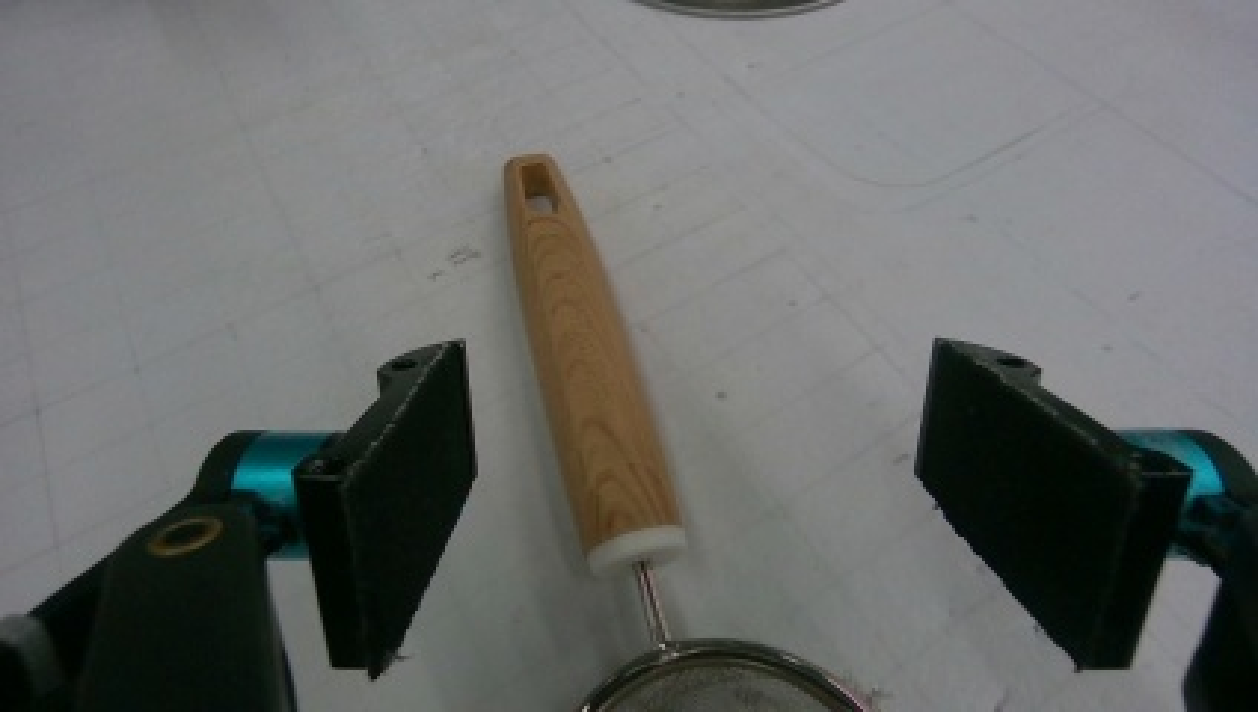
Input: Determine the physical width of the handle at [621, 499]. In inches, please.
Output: Width-wise, the handle at [621, 499] comes in at 0.9 in.
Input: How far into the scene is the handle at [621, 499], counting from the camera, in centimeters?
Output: The camera sees the handle at [621, 499] at a depth of 12.7 cm.
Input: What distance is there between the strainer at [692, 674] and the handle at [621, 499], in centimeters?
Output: In the real scene, the strainer at [692, 674] and the handle at [621, 499] are separated by 3.5 cm, point to point.
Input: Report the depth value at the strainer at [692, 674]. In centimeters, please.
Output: In camera coordinates, the strainer at [692, 674] has a depth of 12.2 cm.
